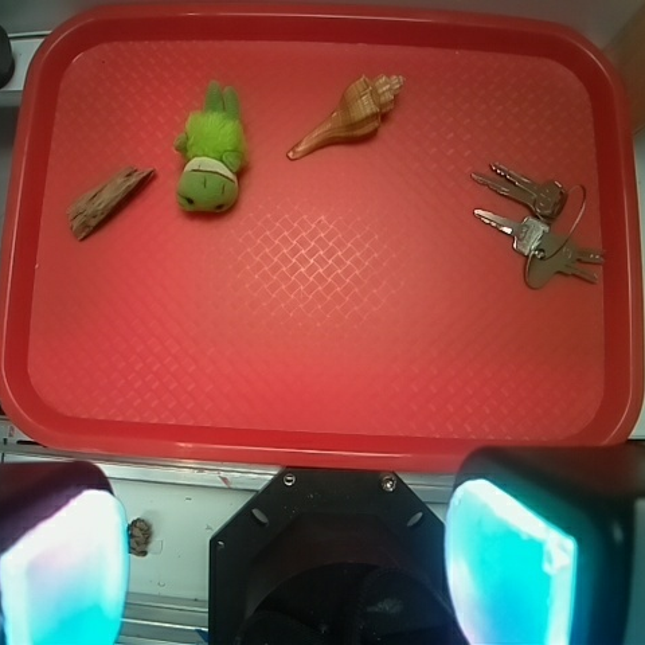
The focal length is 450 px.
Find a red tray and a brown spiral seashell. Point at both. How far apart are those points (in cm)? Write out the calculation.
Red tray: pixel (305, 389), depth ≈ 28.1 cm
Brown spiral seashell: pixel (348, 116), depth ≈ 27.7 cm
Offset in the image plane ≈ 17.5 cm
Depth offset = 28.1 − 27.7 = 0.4 cm
Distance = √(offset in the image plane² + depth offset²) = √(17.5² + 0.4²) = 17.5 cm
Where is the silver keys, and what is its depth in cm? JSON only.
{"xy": [538, 229], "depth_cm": 28.1}
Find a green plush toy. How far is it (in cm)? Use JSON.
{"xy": [210, 164], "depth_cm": 27.0}
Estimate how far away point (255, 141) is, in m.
0.30
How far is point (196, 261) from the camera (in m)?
0.29
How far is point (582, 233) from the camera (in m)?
0.28
